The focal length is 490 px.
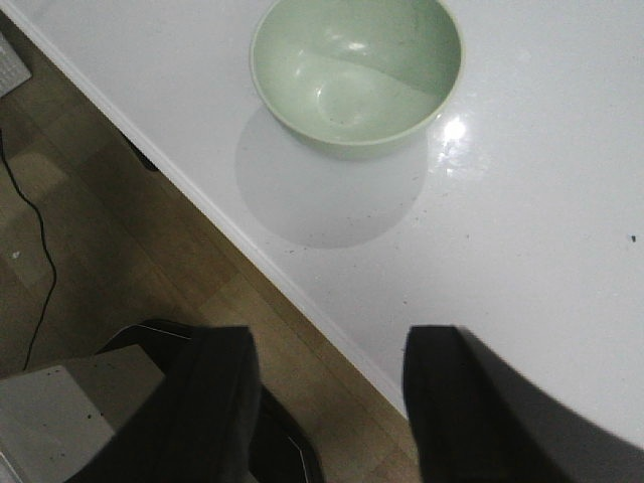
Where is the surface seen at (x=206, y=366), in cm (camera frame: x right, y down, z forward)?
(-2.1, 2.6, 9.3)

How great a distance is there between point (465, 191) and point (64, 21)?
0.348 m

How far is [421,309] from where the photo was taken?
0.314 m

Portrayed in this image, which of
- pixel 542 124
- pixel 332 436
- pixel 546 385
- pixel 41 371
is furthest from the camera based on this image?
pixel 332 436

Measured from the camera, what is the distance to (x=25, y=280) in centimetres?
116.2

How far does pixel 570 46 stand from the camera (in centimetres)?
37.8

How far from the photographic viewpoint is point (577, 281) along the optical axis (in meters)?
0.315

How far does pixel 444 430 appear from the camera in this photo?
8.3 cm

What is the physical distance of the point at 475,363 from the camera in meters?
0.094

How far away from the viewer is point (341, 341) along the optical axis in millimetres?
311

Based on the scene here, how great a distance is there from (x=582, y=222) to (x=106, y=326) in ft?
3.416

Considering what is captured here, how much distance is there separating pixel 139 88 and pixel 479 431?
37.2 centimetres

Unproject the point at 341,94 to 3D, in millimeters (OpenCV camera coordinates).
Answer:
(17, -102, 374)

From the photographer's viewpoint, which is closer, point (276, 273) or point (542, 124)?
point (276, 273)

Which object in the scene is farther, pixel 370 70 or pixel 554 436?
pixel 370 70

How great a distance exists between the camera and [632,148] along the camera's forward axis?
1.135ft

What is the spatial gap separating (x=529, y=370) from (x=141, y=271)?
1.011 meters

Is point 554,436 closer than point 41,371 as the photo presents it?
Yes

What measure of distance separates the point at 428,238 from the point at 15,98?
139.5 cm

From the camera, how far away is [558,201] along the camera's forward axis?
33.4 centimetres

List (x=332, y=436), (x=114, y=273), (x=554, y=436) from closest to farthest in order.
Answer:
(x=554, y=436), (x=332, y=436), (x=114, y=273)

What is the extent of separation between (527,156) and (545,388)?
0.507 ft

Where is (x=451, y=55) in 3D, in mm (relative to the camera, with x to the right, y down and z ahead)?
(84, -111, 317)
